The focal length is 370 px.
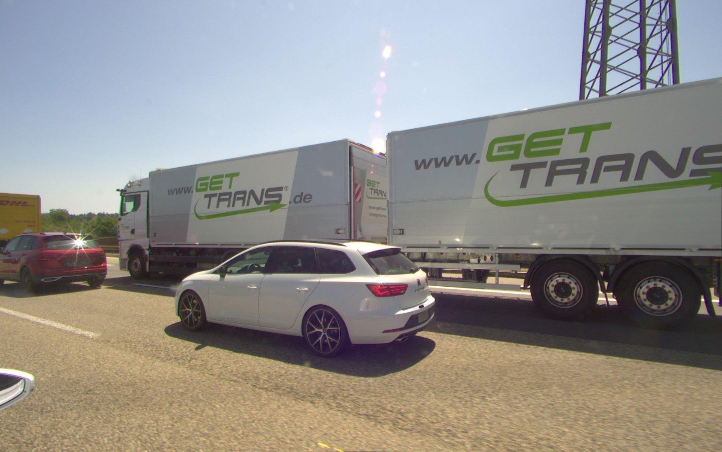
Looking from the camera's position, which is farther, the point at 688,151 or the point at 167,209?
the point at 167,209

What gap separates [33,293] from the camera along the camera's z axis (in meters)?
9.95

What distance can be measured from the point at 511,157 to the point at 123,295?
31.5 feet

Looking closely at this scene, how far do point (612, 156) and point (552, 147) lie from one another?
0.90 m

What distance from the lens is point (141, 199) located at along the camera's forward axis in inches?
514

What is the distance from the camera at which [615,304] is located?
8007 mm

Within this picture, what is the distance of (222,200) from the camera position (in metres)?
10.9

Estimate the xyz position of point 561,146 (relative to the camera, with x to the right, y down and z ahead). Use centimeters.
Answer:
(346, -144, 637)

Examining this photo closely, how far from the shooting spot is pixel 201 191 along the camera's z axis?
11366mm

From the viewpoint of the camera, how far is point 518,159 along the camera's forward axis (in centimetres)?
671

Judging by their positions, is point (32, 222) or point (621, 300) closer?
point (621, 300)

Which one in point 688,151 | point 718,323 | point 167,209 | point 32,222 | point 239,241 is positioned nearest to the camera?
point 688,151

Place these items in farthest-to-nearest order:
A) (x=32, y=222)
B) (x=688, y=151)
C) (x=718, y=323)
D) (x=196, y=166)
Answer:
(x=32, y=222)
(x=196, y=166)
(x=718, y=323)
(x=688, y=151)

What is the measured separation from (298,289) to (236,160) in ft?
22.8

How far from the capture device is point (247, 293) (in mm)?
5262

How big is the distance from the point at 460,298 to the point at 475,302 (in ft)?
1.83

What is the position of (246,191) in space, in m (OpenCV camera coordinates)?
(-3.24, -1.13, 10.42)

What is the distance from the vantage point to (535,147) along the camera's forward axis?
6.57 meters

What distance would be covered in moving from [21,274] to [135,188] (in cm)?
433

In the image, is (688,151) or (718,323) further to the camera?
(718,323)

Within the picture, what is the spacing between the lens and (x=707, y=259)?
229 inches

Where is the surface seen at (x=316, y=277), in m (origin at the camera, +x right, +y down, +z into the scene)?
(-0.58, 0.56, 4.78)

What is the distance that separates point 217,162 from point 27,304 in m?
5.51
